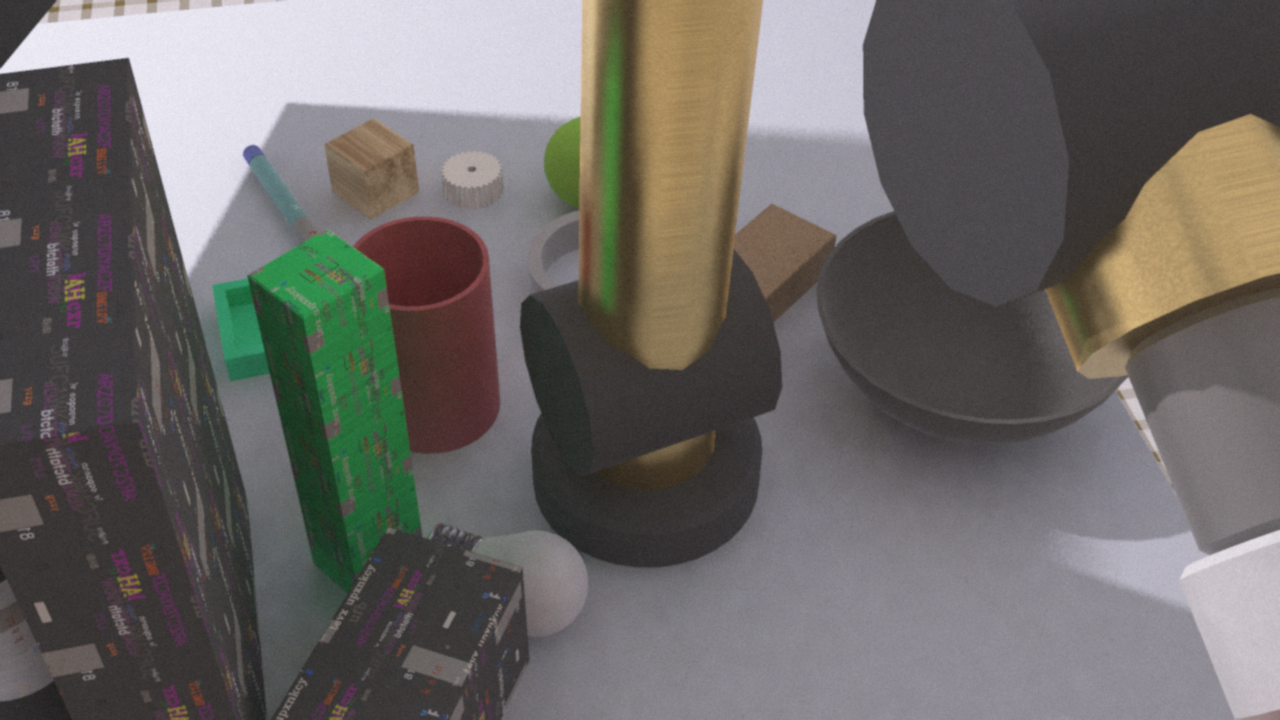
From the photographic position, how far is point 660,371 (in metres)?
0.710

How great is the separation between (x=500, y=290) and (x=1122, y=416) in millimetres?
373

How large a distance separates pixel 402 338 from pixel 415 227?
7.2 centimetres

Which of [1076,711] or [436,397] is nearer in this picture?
[1076,711]

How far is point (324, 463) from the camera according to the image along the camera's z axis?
694 millimetres

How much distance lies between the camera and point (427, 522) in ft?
2.634

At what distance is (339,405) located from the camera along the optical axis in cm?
67.0

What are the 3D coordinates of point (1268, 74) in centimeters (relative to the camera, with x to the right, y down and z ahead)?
(15.4, -7.0, 37.2)

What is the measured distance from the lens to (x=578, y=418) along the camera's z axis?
71.9 centimetres

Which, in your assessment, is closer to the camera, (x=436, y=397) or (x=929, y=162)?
(x=929, y=162)

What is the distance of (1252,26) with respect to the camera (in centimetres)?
37.0

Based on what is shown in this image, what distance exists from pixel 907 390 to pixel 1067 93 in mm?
525

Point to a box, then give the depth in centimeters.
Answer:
[337, 399], 66.6 centimeters

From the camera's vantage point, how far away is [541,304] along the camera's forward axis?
0.719m

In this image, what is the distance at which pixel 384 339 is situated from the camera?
0.670m

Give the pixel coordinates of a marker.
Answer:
[279, 193]

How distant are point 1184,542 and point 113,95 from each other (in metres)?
0.568

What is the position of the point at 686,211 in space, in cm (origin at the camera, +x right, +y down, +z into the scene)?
(1.9, -6.2, 63.7)

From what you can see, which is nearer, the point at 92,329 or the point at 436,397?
the point at 92,329
